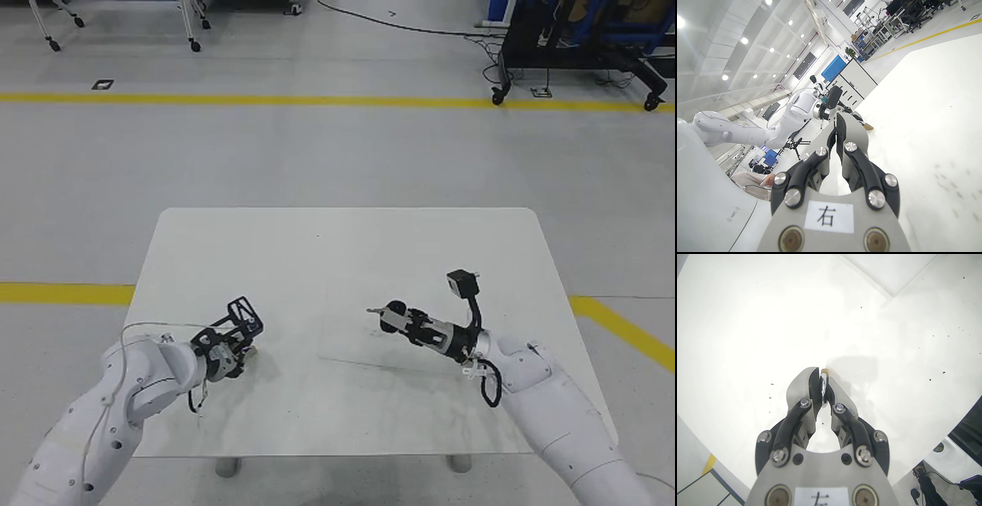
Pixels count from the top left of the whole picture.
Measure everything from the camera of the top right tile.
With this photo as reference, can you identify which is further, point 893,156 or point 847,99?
point 847,99

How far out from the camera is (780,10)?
3277 millimetres

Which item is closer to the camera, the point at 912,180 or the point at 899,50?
the point at 912,180

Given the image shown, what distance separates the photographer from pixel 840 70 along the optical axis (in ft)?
6.914

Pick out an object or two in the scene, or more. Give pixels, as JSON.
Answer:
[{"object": "brass lock", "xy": [868, 127]}]

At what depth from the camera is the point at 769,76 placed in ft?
17.809

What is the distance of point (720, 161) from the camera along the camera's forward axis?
13.423 feet

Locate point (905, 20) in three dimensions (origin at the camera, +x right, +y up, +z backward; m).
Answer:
(2.374, 3.274, -3.457)

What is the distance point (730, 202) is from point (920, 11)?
17.316ft

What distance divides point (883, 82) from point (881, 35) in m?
5.940

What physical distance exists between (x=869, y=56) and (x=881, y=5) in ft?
7.273

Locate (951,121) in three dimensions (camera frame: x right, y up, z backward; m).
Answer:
(0.221, 0.000, -0.200)

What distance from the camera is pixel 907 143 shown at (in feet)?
0.821

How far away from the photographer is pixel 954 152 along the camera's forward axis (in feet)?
0.548

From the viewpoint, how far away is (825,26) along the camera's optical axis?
557.4 cm

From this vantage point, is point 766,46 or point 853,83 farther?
point 766,46

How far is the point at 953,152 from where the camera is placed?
16.8cm

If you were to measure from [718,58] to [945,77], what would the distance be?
14.681 ft
